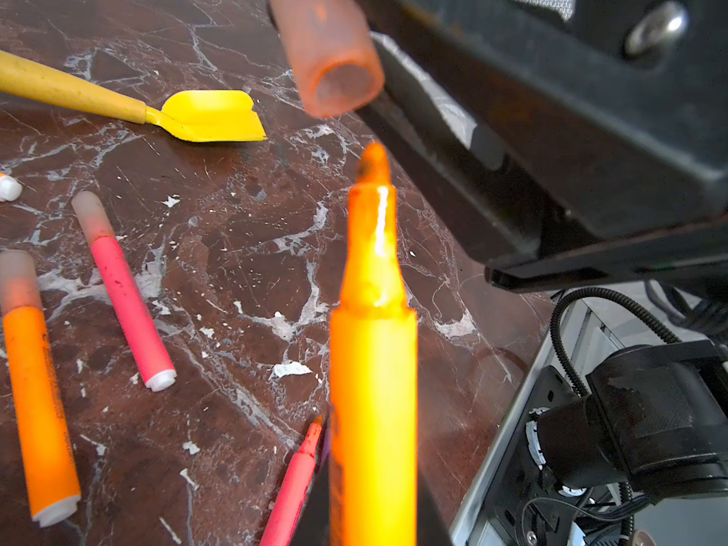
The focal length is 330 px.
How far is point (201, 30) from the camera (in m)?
0.420
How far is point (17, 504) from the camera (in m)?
0.145
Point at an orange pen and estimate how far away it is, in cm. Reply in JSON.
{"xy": [54, 493], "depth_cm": 14.3}
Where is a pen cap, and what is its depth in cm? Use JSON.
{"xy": [15, 273], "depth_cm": 17.9}
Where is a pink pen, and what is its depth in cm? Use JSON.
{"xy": [156, 368], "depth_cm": 18.6}
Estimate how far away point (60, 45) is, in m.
0.294
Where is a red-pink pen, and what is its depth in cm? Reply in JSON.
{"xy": [281, 525], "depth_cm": 17.7}
